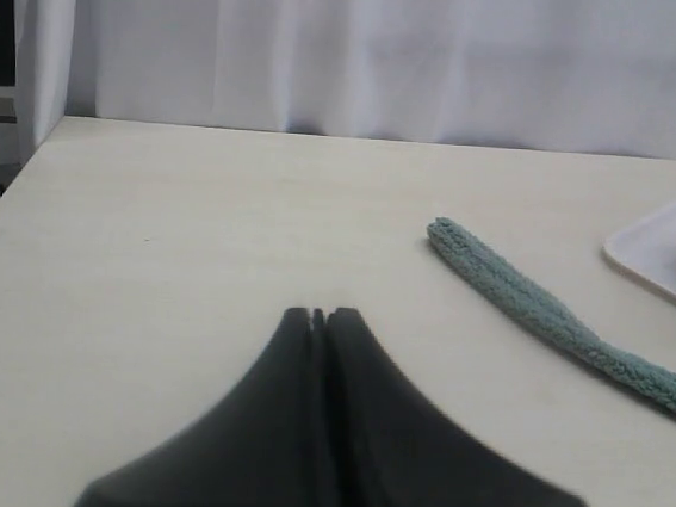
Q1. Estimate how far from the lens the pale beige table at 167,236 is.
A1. 474 millimeters

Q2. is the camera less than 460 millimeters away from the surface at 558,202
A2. no

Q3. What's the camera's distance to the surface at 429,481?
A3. 62 millimeters

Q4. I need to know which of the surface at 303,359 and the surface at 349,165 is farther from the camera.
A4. the surface at 349,165

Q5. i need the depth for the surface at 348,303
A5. 417 millimeters

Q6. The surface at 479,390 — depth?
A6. 368 millimeters

